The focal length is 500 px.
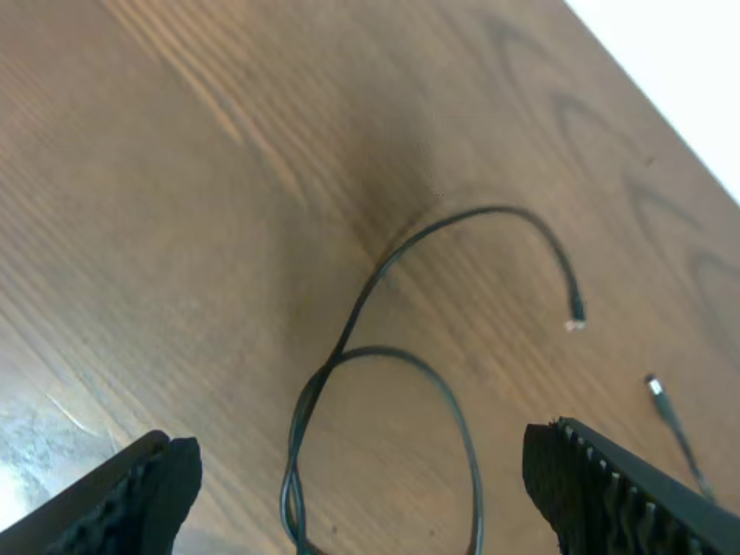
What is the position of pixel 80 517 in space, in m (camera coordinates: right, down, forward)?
(-0.039, 0.032, 0.065)

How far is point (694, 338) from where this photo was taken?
18.54 inches

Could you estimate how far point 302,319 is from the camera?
1.107 feet

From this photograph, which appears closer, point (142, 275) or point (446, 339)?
point (142, 275)

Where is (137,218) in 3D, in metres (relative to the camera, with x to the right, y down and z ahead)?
(-0.146, -0.037, 0.310)

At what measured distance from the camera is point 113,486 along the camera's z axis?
0.237 feet

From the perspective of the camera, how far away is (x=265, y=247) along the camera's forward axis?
337 mm

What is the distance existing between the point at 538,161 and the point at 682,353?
22.2 cm

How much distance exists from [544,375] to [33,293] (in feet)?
1.184

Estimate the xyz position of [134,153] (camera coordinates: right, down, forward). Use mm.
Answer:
(-151, -79, 316)

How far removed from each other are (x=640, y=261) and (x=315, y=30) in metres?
0.348

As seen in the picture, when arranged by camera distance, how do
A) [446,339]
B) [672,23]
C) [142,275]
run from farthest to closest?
[672,23] > [446,339] > [142,275]

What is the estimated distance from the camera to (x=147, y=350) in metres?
0.298

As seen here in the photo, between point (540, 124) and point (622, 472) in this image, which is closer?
point (622, 472)

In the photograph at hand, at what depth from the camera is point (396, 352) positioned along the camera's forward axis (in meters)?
0.358

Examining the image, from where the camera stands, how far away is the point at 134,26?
330mm

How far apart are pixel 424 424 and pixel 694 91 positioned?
402 mm

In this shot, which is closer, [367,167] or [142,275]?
[142,275]

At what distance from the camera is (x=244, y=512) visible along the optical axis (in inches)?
11.89

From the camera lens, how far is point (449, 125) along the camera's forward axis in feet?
1.345

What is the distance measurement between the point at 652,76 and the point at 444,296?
31.8cm

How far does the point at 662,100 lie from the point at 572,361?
0.932 feet

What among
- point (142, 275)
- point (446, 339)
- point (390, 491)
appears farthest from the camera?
point (446, 339)
